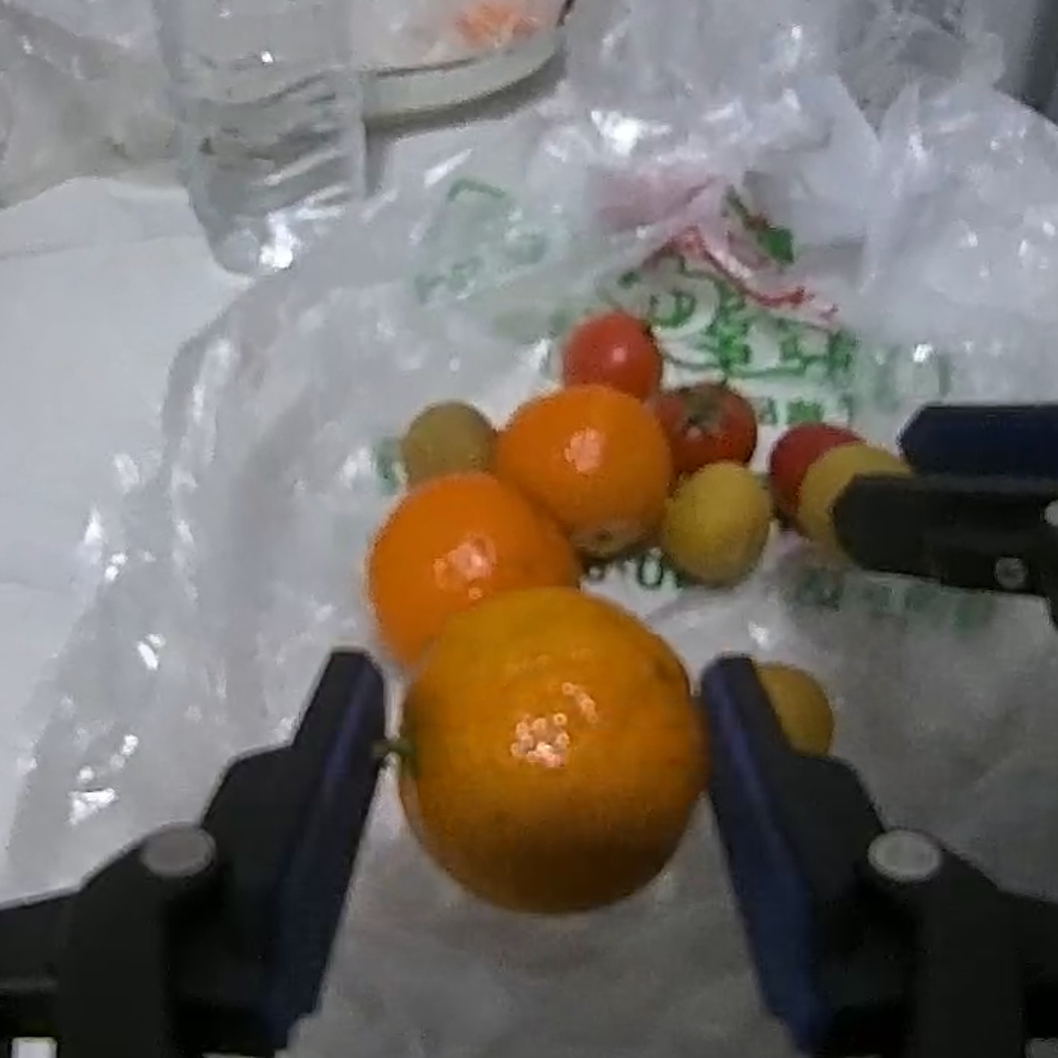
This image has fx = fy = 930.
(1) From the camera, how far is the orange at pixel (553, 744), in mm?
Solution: 102 millimetres.
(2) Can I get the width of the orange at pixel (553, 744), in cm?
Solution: 3.9 centimetres.
